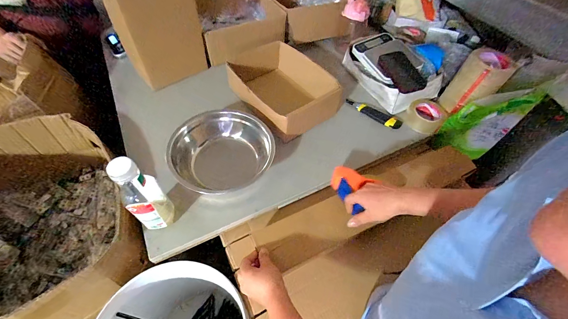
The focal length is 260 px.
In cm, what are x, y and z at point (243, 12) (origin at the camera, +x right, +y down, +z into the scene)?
(-17.5, -63.0, 109.6)

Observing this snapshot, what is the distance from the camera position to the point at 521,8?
2.120 feet

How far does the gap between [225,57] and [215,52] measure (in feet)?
0.134

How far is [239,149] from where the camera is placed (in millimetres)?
708

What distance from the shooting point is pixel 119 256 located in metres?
0.532

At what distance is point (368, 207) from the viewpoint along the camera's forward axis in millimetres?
486

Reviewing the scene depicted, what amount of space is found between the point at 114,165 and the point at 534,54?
952mm

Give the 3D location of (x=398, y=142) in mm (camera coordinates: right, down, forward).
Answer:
(358, -54, 797)

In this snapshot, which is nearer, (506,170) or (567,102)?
(567,102)

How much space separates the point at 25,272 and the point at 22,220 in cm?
15.2

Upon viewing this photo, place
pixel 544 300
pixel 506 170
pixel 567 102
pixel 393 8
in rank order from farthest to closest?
pixel 393 8 > pixel 506 170 > pixel 567 102 > pixel 544 300

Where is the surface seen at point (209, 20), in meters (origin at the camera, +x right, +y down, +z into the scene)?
(-0.309, -0.576, 1.057)

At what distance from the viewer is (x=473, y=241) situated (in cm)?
27.5

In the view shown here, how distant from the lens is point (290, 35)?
41.15 inches

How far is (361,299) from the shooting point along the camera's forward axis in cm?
54.8

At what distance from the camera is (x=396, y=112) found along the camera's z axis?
2.648 feet

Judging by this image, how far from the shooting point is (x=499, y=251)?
24.0cm

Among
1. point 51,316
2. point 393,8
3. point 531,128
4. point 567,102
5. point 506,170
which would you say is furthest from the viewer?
point 393,8

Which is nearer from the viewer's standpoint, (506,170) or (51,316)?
(51,316)

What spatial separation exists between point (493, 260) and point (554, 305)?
6.6 cm

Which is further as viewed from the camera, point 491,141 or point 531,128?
point 491,141

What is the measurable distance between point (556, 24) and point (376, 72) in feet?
1.335

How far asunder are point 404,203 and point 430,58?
1.894 feet
